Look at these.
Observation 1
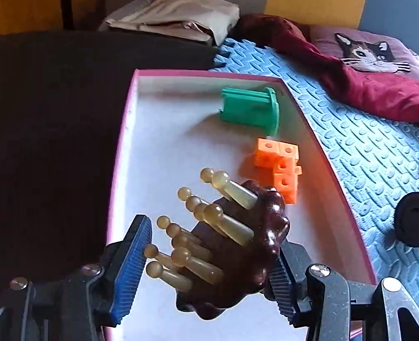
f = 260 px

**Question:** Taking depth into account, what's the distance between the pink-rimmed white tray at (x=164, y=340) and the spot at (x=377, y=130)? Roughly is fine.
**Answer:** 0.39m.

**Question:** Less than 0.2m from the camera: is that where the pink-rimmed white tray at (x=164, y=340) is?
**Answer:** Yep.

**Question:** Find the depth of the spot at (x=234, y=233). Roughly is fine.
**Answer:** 0.09m.

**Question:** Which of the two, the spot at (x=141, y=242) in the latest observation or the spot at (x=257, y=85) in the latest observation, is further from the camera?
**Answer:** The spot at (x=257, y=85) in the latest observation.

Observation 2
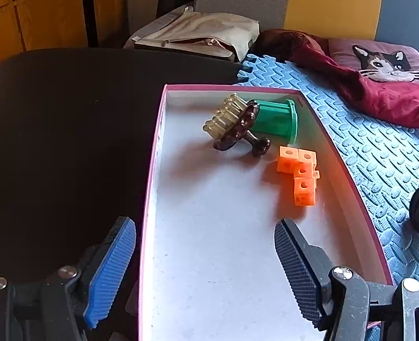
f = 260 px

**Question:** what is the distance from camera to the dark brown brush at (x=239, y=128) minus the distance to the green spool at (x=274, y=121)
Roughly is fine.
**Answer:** -0.05m.

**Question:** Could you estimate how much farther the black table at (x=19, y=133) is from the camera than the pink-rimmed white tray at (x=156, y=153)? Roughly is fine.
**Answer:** 0.06m.

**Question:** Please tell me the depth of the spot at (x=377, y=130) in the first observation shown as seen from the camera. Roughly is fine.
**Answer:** 0.33m.

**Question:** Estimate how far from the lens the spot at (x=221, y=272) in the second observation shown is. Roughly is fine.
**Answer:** 0.19m.

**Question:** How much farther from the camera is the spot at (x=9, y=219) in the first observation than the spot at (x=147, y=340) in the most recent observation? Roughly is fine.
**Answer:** 0.04m.

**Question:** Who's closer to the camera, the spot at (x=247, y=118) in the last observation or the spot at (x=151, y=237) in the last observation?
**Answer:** The spot at (x=151, y=237) in the last observation.

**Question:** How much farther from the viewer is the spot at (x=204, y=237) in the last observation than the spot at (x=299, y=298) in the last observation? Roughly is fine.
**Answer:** 0.12m.

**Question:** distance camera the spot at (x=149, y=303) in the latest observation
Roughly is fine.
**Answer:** 0.16m.

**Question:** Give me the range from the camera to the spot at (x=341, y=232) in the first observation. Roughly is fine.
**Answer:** 0.20m.

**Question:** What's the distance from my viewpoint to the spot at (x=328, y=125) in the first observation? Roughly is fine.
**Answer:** 0.31m.

